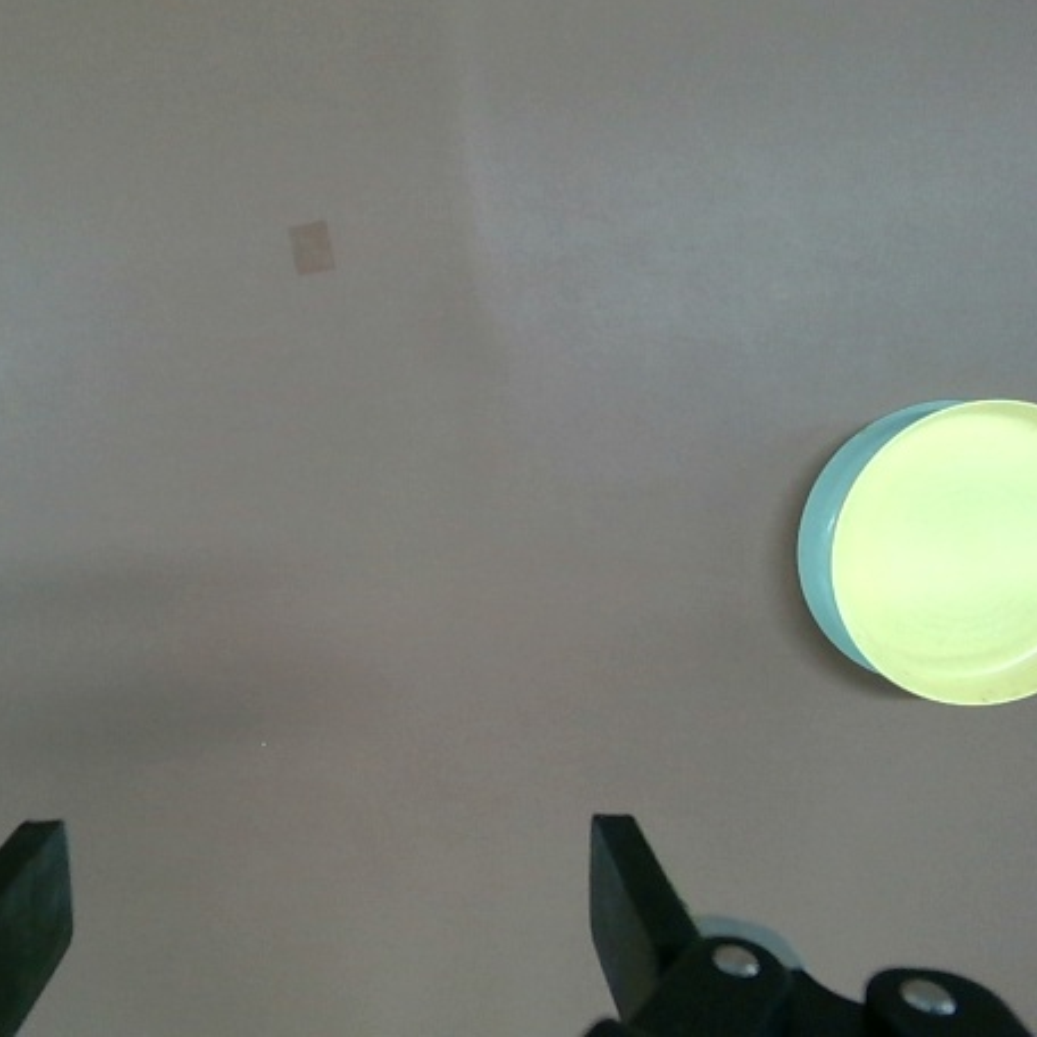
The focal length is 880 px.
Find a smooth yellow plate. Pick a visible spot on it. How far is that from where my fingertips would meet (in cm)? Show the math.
Where the fingertips would meet: at (333, 834), depth ≈ 16.4 cm
Smooth yellow plate: at (969, 546), depth ≈ 54.5 cm
Forward = object depth − fingertip depth = 54.5 − 16.4 = 38.1 cm
Right of the fingertips ≈ 37.2 cm
Down from the fingertips ≈ -3.4 cm
Straight-line distance = √(forward² + right² + down²) = √(38.1² + 37.2² + (-3.4)²) = 53.4 cm
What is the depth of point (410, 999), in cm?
59.5
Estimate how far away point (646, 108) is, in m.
0.53
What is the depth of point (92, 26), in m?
0.53
